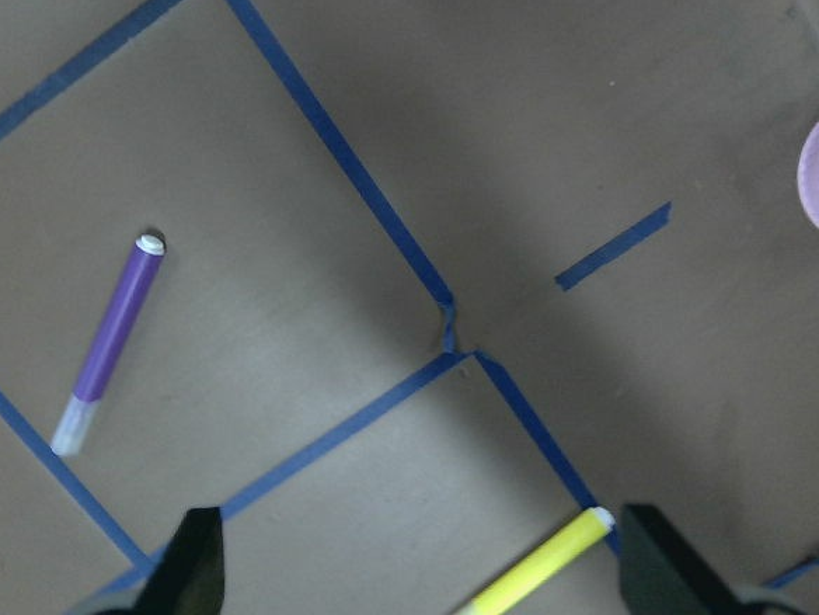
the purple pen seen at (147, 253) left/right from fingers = Left 13.1 centimetres
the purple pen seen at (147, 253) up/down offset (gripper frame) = Up 5.3 centimetres
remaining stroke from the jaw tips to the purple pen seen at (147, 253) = 18.7 centimetres
